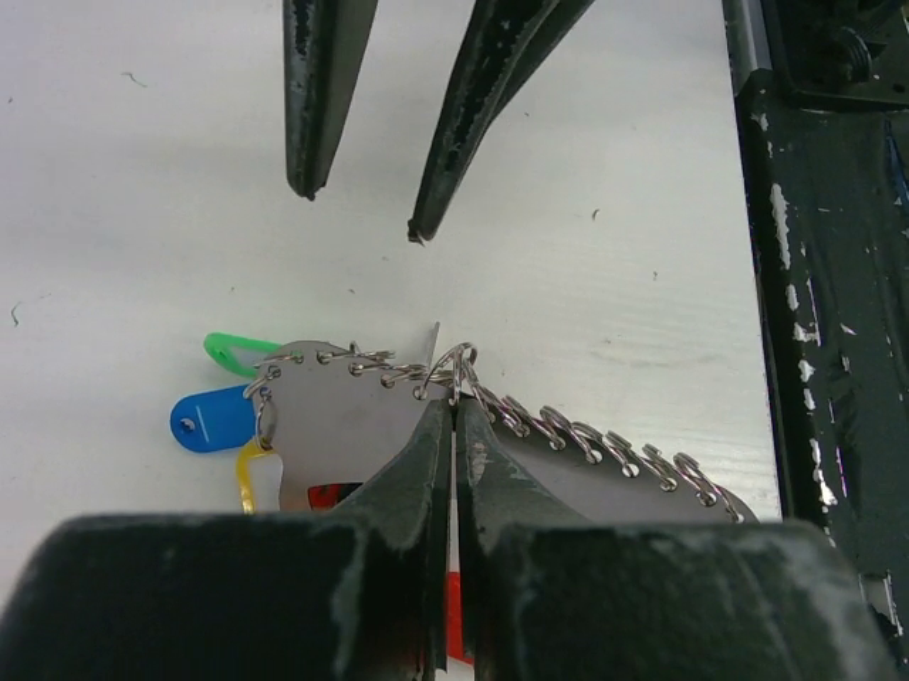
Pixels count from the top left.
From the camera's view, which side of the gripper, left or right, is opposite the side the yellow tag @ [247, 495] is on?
right

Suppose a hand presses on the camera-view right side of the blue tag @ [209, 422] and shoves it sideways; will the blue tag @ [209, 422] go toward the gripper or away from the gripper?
away from the gripper

